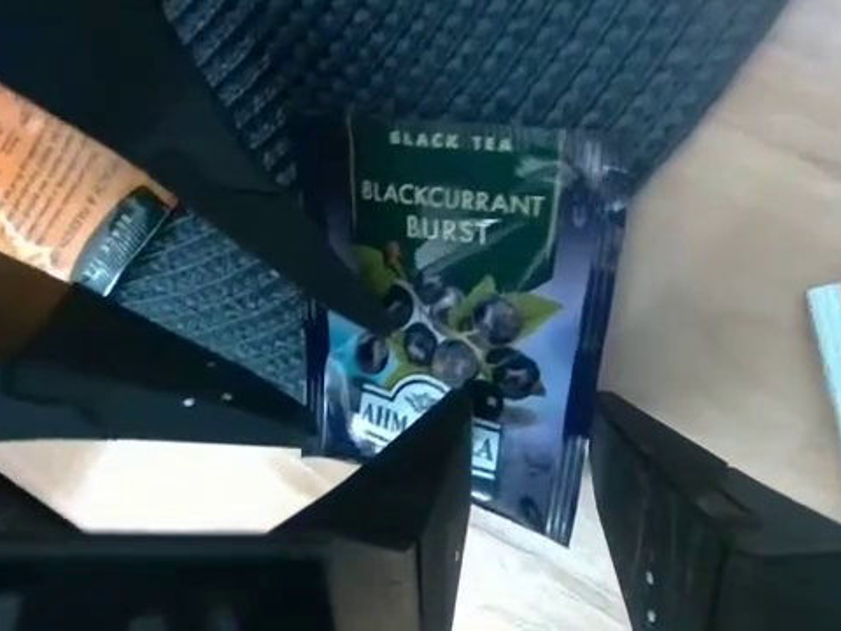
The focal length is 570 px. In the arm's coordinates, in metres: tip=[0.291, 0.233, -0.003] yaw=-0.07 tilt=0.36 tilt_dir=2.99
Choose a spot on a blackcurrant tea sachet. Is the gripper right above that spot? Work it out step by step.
Blackcurrant tea sachet: pixel (473, 211)
Going straight down, the gripper lands at: (536, 413)
Offset right in the image ≈ -0.015 m
Offset up in the image ≈ 0.037 m
Image right, in the arm's axes = (cos(yaw), sin(yaw)) = (cos(-0.07), sin(-0.07)) = (0.998, -0.070)
Image up, in the arm's axes = (-sin(yaw), cos(yaw)) = (0.070, 0.998)
Move = offset right * image right + offset up * image up = -0.015 * (0.998, -0.070) + 0.037 * (0.070, 0.998) = (-0.012, 0.038) m
New position = tip + move = (0.291, 0.233) + (-0.012, 0.038) = (0.279, 0.271) m
Distance to move = sqrt((-0.012)^2 + 0.038^2) = 0.040 m
Lined up (within 0.02 m)? 0.040 >= 0.02, so no
